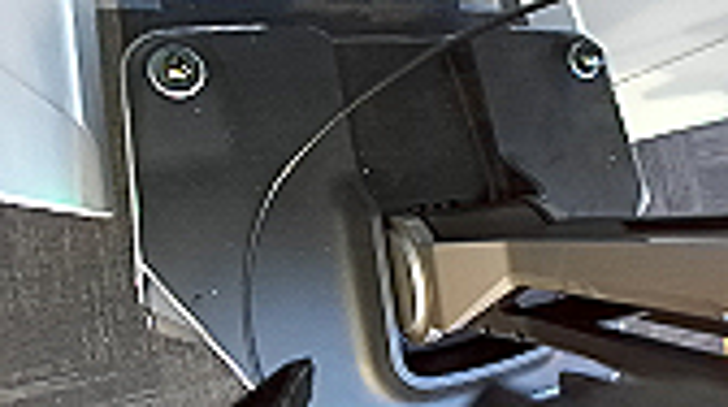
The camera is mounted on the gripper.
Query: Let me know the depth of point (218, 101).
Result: 40.4 centimetres
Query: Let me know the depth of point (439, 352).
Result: 44.6 centimetres
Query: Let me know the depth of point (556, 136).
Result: 52.8 centimetres
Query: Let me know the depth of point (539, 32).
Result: 55.3 centimetres
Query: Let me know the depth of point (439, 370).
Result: 40.5 centimetres
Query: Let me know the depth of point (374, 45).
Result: 52.6 centimetres
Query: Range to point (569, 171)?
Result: 52.2 centimetres
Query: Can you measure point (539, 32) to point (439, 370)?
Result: 48.1 centimetres
